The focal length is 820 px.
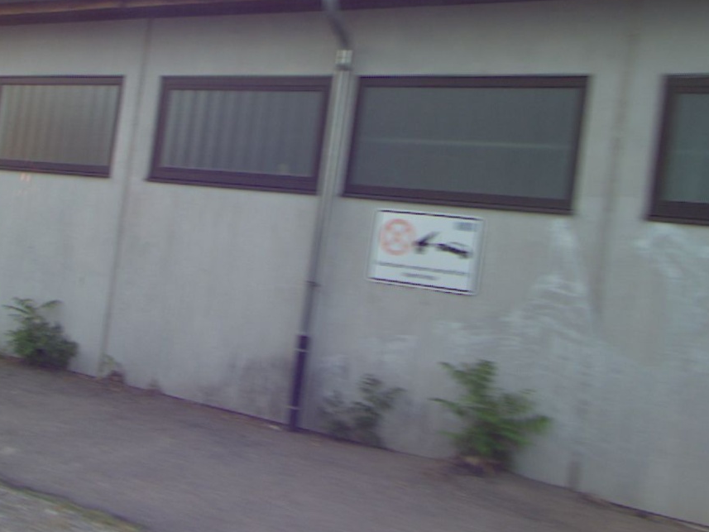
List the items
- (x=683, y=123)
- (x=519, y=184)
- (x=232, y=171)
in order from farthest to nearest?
(x=232, y=171) → (x=519, y=184) → (x=683, y=123)

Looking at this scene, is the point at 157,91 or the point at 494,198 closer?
the point at 494,198

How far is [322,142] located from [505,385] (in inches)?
99.9

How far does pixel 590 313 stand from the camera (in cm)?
635

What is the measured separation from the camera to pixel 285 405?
23.6ft

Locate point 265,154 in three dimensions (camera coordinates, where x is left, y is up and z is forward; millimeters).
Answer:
(835, 990, 7523)

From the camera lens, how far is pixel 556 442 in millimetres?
6347

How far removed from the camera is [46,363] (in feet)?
26.6

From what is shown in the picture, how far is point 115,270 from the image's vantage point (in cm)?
800

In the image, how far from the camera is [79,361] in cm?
808

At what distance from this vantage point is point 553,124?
659cm

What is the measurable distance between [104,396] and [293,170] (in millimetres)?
2678

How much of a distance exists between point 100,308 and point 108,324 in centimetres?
22

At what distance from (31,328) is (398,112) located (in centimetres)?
443

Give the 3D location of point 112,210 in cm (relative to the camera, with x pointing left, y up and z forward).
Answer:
(247, 54, 809)

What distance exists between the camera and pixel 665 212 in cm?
626

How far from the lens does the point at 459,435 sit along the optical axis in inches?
261

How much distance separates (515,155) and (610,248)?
3.27 ft

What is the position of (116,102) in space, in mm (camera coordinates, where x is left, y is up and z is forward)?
(2455, 1632, 8168)

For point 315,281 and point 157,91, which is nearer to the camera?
point 315,281

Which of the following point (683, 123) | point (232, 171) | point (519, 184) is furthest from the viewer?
point (232, 171)

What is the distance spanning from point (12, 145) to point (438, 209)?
618cm

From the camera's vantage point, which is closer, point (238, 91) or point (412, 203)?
point (412, 203)
